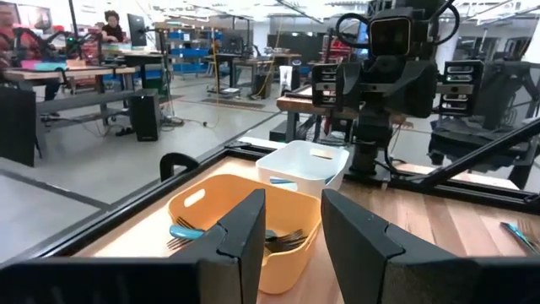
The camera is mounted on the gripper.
Report the horizontal and vertical correction that brings the gripper in line with the yellow bin at (203, 203).
124 millimetres to the left and 175 millimetres down
Determine if the end effector, advanced 200 millimetres along its pointing direction, would still be short of the yellow bin at (203, 203). Write 1 for yes and 0 for no.
1
